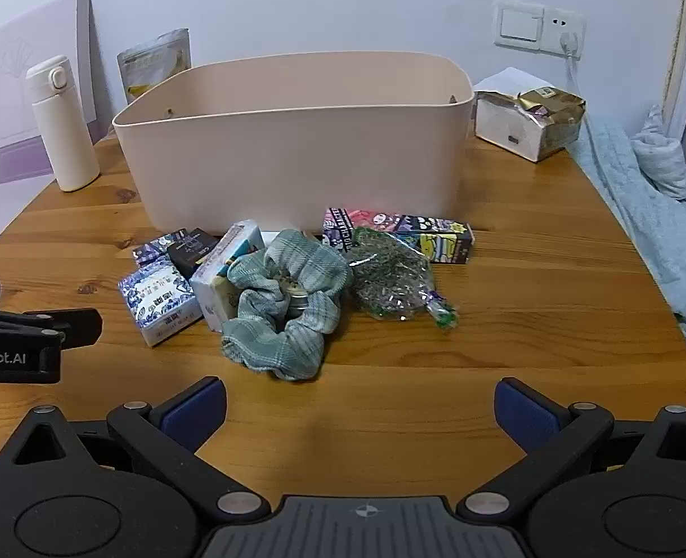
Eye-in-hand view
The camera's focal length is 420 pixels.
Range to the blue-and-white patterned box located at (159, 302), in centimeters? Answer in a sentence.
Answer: The blue-and-white patterned box located at (159, 302) sits about 27.5 centimeters away.
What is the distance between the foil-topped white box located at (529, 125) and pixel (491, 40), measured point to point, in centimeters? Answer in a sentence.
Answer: They're about 32.7 centimeters apart.
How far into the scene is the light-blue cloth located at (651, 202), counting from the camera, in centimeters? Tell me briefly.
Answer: About 45.8 centimeters from the camera.
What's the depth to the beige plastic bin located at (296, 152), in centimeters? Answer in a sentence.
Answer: Its depth is about 28.6 centimeters.
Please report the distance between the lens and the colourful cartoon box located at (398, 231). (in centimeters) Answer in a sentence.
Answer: The camera is 30.4 centimeters from the colourful cartoon box located at (398, 231).
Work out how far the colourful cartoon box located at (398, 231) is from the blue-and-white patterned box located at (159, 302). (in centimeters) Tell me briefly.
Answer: Approximately 17.9 centimeters.
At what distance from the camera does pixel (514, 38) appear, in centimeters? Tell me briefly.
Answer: Somewhere near 62.5 centimeters.
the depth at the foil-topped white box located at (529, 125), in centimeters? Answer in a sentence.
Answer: The camera is 43.5 centimeters from the foil-topped white box located at (529, 125).
